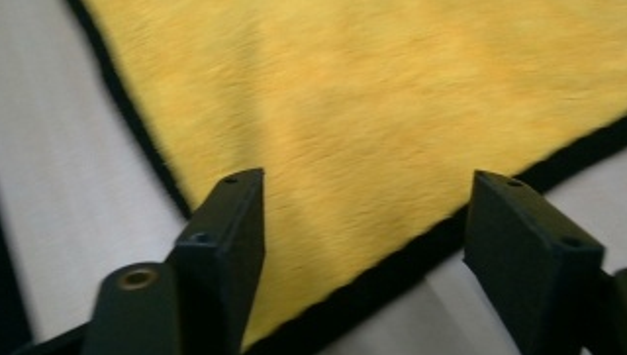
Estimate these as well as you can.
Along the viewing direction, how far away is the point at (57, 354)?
6.1 cm
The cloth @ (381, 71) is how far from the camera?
15.4 cm
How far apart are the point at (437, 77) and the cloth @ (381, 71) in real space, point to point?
2.1 cm
